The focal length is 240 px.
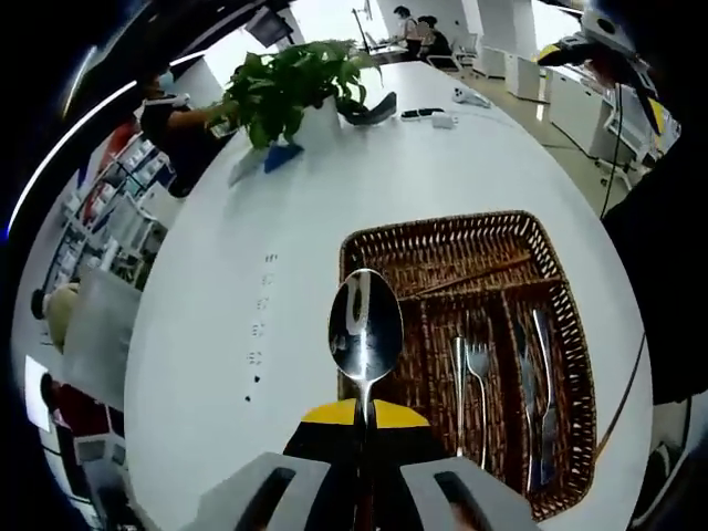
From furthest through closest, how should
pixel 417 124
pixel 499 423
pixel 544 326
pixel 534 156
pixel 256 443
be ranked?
pixel 417 124 → pixel 534 156 → pixel 256 443 → pixel 544 326 → pixel 499 423

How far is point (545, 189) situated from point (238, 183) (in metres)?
0.77

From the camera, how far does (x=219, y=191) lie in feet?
1.93

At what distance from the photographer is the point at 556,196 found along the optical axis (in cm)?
28.9

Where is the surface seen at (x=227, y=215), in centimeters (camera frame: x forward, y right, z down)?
(49.4, -35.3, -18.0)

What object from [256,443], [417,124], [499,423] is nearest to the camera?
[499,423]

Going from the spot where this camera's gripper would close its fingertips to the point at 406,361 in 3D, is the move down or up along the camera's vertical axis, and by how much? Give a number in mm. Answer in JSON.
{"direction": "down", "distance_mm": 30}

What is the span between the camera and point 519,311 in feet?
0.74

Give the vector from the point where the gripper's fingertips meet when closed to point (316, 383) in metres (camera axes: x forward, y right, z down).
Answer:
(0.133, -0.057, 0.065)

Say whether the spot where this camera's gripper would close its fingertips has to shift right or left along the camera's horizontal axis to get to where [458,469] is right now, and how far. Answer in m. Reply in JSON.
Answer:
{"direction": "right", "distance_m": 0.029}

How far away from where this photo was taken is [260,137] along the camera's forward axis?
398 millimetres

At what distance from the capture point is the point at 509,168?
0.34 meters

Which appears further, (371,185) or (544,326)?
(371,185)

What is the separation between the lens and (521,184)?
318mm

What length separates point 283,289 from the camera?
0.33 metres

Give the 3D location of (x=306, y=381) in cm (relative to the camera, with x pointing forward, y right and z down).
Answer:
(26.1, -7.3, 11.6)

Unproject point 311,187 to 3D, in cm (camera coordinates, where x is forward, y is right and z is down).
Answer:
(43.9, -11.4, -20.3)

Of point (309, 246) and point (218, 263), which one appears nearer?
point (309, 246)

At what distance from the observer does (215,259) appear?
424 mm

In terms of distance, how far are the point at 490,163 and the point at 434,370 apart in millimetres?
388

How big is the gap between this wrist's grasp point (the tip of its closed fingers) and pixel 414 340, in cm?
13.3

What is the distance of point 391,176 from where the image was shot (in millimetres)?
394

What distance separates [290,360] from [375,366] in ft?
0.66

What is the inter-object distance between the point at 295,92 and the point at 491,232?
1.507 feet

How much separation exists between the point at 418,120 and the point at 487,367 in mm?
594

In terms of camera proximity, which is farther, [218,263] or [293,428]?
[218,263]

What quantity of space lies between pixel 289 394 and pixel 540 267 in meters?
0.35
